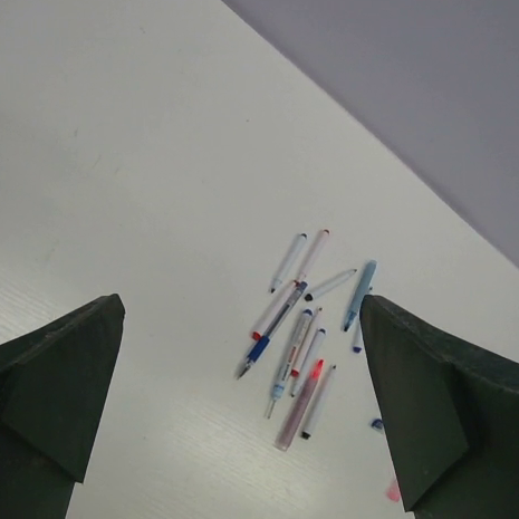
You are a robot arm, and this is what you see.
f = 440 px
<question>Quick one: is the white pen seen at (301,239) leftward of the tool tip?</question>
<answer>no</answer>
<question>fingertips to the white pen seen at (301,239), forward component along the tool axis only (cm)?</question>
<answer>26.6 centimeters</answer>
